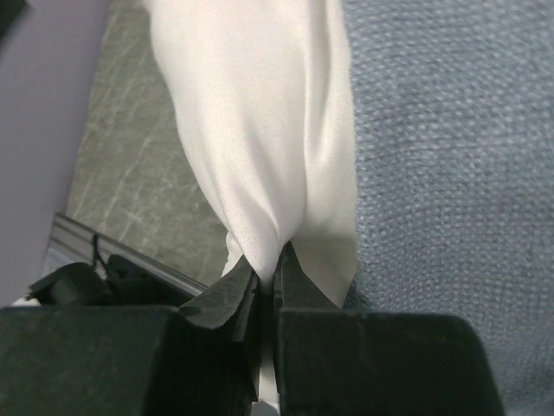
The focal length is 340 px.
nearer to lens (the point at 505,331 / the point at 213,216) ... The point at 505,331
distance from the point at 505,331 to the point at 213,216 ... 392 millimeters
the point at 343,172 range from camera ... 122 millimeters
depth of the point at 490,237 ... 117 millimeters
range to the point at 360,149 ... 113 millimeters
the point at 261,203 camera depth ... 121 millimeters
the point at 437,135 z distance from camera ... 111 millimeters
